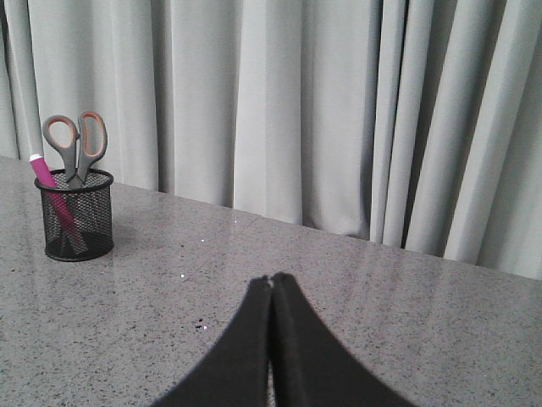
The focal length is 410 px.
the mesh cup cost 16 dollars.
Say which is nearer to the lens: the bin near <80, 216> or pixel <208, 382>. pixel <208, 382>
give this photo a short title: desk supplies by the curtain
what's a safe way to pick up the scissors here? grip them by the handles and lift them straight up, keeping the blades pointing down.
Need depth of the pen near <41, 173> from the camera. I need it in inches. 19.8 inches
How far away from the viewer does pixel <343, 229> sit, in inches? 27.8 inches
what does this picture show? a black mesh cup holding grey scissors and a pink pen or marker sits on a speckled grey surface in front of a pale curtain, with a dark blurry gripper at the bottom.
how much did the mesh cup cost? it cost 16 dollars.
